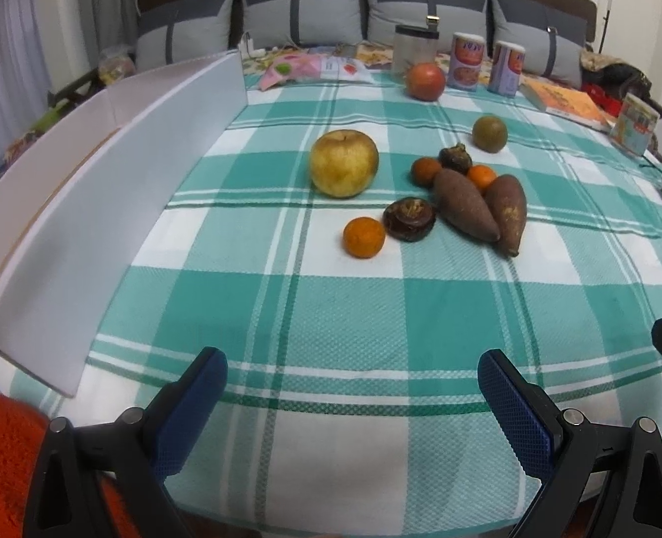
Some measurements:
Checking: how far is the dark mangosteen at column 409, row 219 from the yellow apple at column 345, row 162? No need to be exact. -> That's roughly 7 cm.
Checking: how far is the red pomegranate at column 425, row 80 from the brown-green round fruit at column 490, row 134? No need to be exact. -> That's roughly 17 cm.
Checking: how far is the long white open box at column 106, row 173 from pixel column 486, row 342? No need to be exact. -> That's roughly 32 cm.
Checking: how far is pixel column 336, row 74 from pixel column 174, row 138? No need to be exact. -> That's roughly 34 cm.
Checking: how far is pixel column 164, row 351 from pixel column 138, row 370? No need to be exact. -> That's roughly 3 cm.
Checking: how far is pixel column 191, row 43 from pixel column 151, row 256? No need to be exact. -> That's roughly 138 cm.
